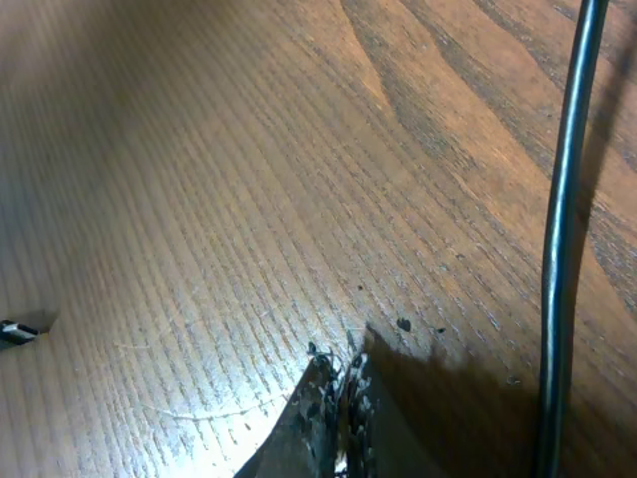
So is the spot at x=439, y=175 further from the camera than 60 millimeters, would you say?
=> Yes.
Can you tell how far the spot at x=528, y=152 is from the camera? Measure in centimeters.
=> 10 centimeters.
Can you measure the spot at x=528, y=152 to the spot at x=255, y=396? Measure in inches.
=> 4 inches.
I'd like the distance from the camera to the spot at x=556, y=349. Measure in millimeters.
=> 87 millimeters.
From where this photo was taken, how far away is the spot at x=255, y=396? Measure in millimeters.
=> 110 millimeters.
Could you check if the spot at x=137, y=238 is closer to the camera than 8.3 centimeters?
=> No.
